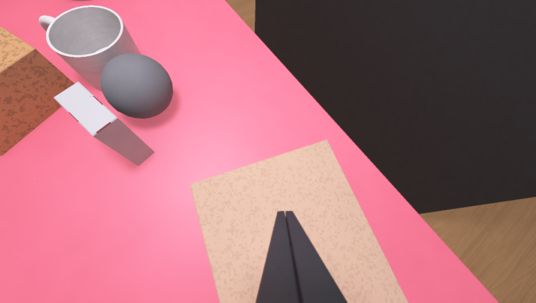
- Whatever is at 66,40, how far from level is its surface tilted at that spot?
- Approx. 90 deg.
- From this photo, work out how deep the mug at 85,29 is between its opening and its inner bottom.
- Approx. 5.1 cm.
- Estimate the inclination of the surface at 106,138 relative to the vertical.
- Approx. 0 deg.
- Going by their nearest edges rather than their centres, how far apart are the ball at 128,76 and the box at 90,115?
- Approx. 0.4 cm.
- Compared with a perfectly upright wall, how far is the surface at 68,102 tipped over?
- Approx. 90 deg.
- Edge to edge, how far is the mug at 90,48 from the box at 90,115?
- Approx. 4.7 cm.
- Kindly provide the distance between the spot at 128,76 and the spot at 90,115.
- Approx. 5.3 cm.
